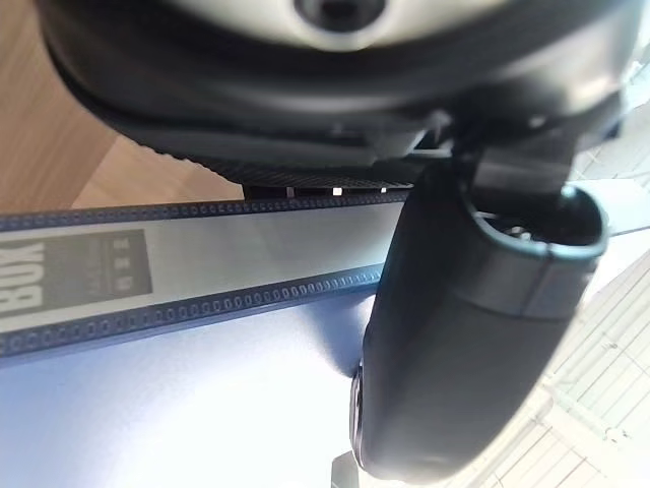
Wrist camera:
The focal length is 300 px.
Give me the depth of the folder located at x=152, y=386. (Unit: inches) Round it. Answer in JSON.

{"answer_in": 3}

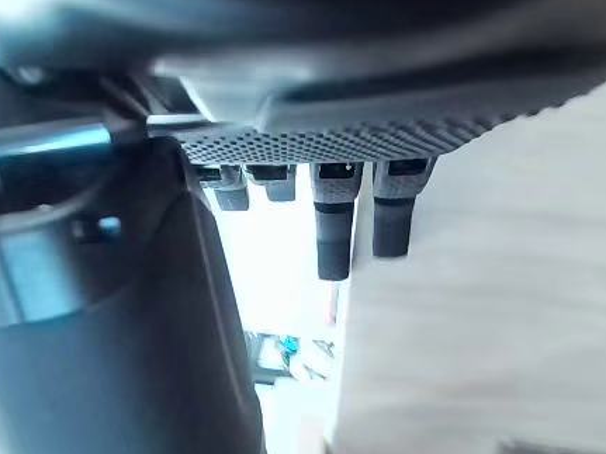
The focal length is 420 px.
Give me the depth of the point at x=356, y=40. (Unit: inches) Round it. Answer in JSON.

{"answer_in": 2}

